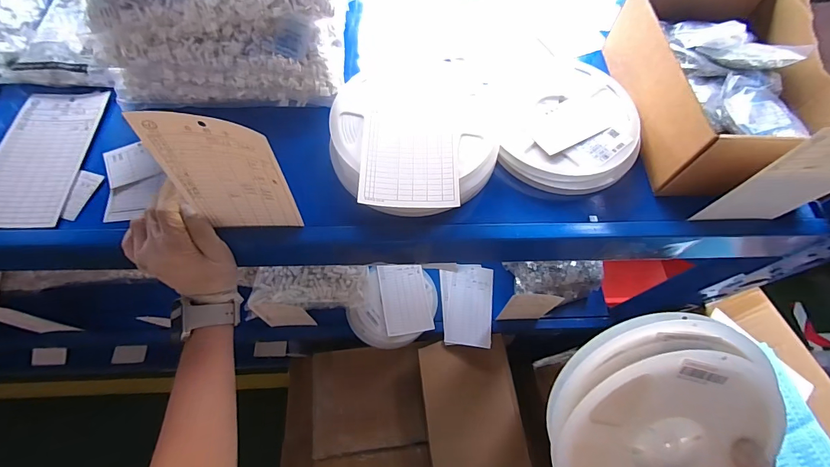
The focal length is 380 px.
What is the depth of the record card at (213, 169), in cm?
32.0
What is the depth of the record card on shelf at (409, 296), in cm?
78.6
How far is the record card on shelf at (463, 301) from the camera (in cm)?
80.3
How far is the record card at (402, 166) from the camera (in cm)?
38.2
